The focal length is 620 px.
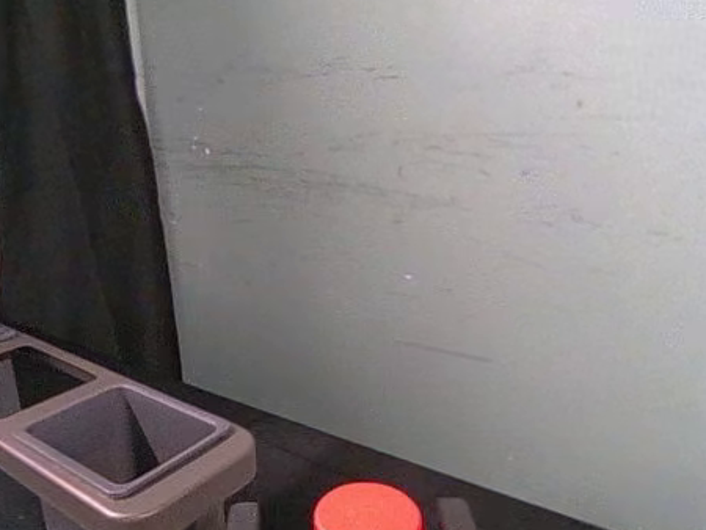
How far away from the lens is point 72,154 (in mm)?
871

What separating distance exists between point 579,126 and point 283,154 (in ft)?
1.205

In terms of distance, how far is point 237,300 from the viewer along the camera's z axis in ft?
3.066

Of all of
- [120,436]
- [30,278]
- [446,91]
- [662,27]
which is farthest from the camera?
[30,278]

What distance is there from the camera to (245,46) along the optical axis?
80.5cm

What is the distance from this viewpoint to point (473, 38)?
2.174 feet

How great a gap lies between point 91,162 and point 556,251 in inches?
25.56

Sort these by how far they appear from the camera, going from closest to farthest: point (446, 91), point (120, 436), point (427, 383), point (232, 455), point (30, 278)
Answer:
point (232, 455) < point (120, 436) < point (446, 91) < point (427, 383) < point (30, 278)

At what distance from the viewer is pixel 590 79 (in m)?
0.619

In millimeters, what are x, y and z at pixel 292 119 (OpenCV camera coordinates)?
(-79, -185, 799)

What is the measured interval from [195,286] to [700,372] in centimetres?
69.2

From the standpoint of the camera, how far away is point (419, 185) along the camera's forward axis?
73.6cm

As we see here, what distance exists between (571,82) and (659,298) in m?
0.232

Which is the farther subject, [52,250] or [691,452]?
[52,250]

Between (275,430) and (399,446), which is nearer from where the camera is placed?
(275,430)

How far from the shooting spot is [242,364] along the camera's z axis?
96.8 cm

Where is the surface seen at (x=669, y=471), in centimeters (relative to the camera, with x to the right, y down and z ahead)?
(34.0, 22.3, 67.8)

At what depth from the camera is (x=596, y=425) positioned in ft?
2.312

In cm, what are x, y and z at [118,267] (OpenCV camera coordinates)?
(-36.8, 0.4, 94.5)

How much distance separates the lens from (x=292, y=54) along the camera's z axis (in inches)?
30.47

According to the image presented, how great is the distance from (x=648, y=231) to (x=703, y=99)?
126mm

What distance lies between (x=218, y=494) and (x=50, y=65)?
0.808 metres

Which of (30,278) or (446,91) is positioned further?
(30,278)
